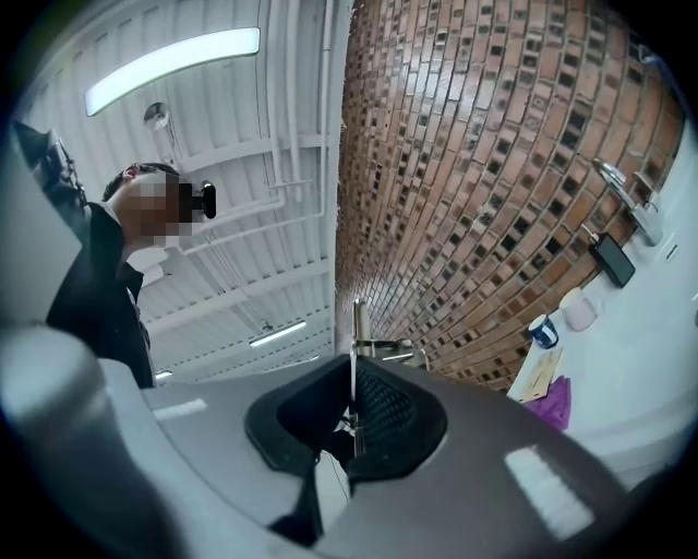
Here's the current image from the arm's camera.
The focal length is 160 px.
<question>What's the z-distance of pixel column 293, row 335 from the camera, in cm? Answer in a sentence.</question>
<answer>It's roughly 410 cm from the lens.</answer>
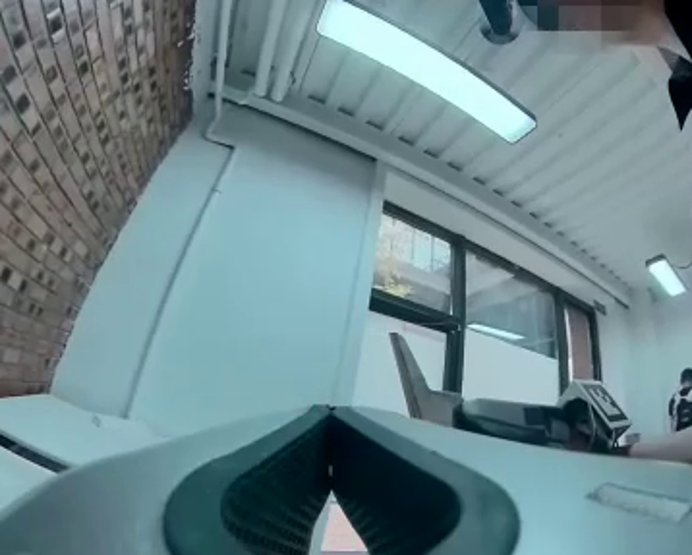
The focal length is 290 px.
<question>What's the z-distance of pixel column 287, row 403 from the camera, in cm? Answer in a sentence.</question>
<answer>It's roughly 131 cm from the lens.</answer>
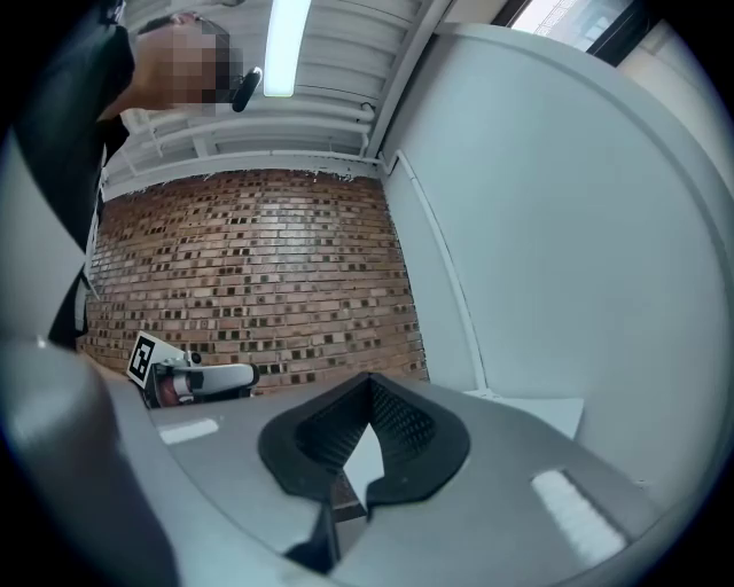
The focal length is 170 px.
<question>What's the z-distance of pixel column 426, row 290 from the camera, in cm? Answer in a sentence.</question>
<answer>It's roughly 98 cm from the lens.</answer>
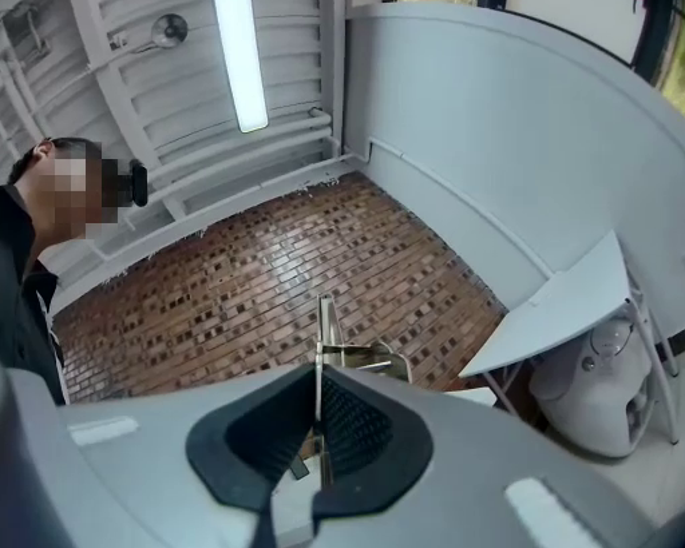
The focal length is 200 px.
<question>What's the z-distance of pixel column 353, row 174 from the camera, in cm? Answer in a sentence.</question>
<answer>It's roughly 179 cm from the lens.</answer>
